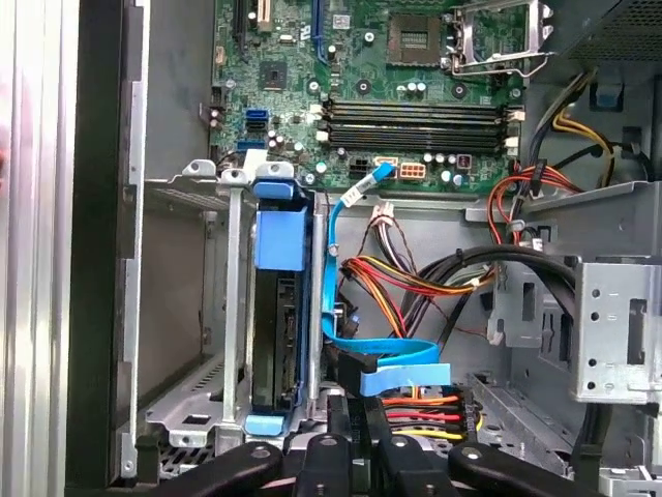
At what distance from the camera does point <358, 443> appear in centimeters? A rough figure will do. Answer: 13 centimeters
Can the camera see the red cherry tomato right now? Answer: No
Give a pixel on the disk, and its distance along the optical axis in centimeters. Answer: <271, 343>, 19 centimeters
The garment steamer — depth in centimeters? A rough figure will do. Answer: Garment steamer not visible
